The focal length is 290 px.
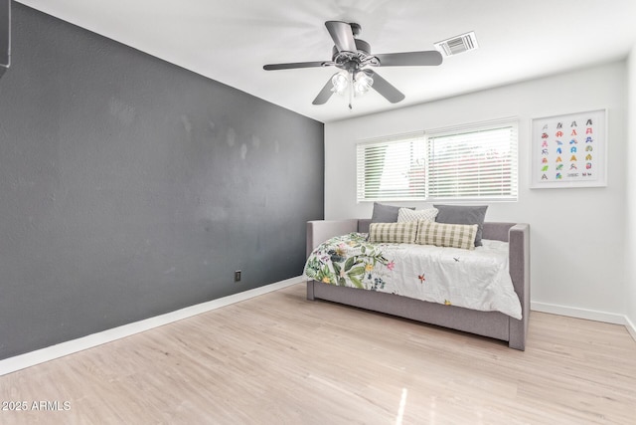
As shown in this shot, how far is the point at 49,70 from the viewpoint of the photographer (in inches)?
75.0

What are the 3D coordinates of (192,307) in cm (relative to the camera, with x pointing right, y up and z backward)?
(-116, -87, -271)

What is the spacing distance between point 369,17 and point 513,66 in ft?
4.91

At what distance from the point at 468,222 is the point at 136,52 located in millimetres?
3241

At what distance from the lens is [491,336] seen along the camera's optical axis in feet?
6.82

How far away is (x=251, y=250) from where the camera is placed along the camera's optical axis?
329 centimetres

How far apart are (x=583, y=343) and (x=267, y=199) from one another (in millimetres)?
3039

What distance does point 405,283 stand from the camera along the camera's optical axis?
7.79 ft

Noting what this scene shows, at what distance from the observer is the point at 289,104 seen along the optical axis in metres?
3.55

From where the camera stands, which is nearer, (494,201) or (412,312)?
(412,312)

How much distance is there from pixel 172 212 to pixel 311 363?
5.70 feet

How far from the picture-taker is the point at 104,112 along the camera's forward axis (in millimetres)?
2162

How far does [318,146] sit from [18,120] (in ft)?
10.1

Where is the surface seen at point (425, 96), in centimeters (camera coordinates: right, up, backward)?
(119, 128, -323)

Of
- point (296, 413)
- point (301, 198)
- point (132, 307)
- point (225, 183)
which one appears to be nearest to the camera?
point (296, 413)

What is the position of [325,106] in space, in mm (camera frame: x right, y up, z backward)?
(91, 1302, -3586)

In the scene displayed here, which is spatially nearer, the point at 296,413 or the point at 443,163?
the point at 296,413

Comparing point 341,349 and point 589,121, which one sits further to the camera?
point 589,121

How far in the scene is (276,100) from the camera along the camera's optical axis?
11.2 ft

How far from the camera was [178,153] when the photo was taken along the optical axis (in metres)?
2.62

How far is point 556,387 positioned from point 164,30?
10.8 feet

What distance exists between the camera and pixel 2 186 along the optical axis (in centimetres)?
174

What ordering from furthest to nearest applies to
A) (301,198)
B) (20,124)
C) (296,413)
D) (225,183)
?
(301,198), (225,183), (20,124), (296,413)
